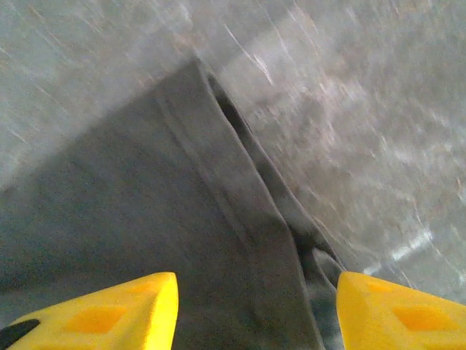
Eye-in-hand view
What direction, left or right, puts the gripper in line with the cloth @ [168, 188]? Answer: For the cloth @ [168, 188], it's left.
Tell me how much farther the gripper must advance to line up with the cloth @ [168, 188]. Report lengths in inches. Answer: The cloth @ [168, 188]: 2.6 in.
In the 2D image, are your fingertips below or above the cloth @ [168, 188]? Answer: In the 2D image, the fingertips are below the cloth @ [168, 188].
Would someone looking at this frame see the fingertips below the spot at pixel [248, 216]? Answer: Yes.
